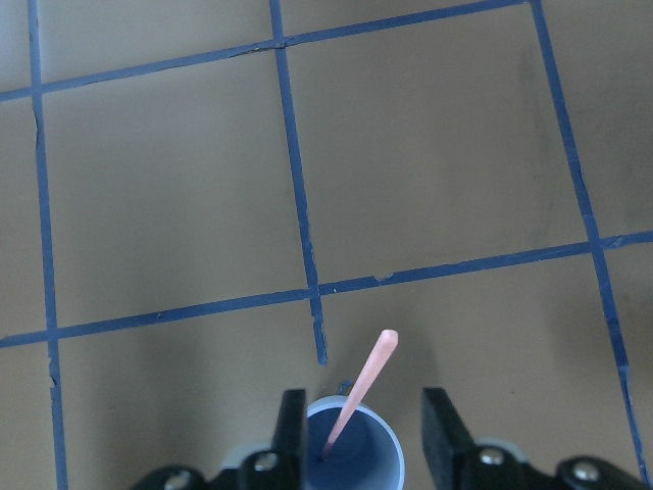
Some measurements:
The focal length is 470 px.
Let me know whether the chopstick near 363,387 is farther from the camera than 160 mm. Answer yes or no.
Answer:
yes
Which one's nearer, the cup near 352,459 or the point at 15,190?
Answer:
Out of the cup near 352,459 and the point at 15,190, closest to the camera is the cup near 352,459.
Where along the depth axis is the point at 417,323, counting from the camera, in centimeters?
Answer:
In camera coordinates, the point at 417,323 has a depth of 40.7 cm.
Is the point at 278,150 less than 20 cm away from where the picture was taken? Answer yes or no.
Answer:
no
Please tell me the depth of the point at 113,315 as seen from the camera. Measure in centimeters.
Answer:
The z-distance from the camera to the point at 113,315 is 42.7 cm.
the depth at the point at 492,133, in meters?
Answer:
The point at 492,133 lies at roughly 0.426 m from the camera.
